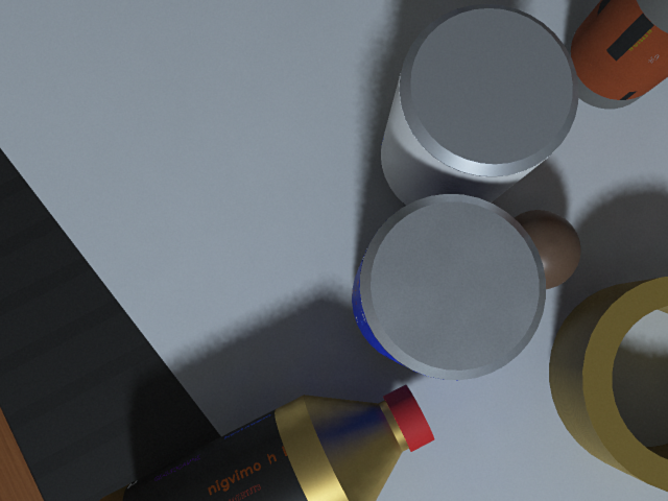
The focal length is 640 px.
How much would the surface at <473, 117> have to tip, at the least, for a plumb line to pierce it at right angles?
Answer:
approx. 0°
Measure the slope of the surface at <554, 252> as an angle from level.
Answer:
approx. 11°
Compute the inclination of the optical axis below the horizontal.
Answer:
approx. 83°
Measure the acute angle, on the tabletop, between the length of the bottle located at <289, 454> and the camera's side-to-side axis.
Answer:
approx. 27°
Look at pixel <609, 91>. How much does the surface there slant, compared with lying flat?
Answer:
approx. 90°
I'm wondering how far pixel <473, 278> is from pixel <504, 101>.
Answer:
approx. 7.3 centimeters
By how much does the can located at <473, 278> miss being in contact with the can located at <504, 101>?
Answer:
approx. 0.9 centimeters
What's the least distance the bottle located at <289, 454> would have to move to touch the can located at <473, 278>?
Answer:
approx. 0.9 centimeters
